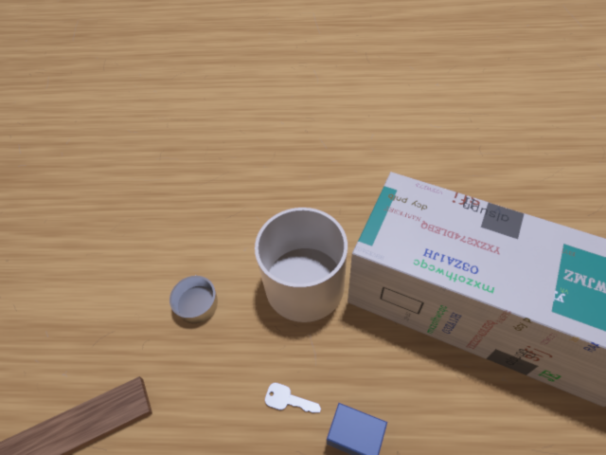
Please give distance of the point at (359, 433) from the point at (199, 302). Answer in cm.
Around 18 cm
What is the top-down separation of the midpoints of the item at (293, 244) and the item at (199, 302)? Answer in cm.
Around 10 cm
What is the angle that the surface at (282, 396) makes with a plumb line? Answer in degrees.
Around 90 degrees
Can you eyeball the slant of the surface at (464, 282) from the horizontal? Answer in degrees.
Around 0 degrees
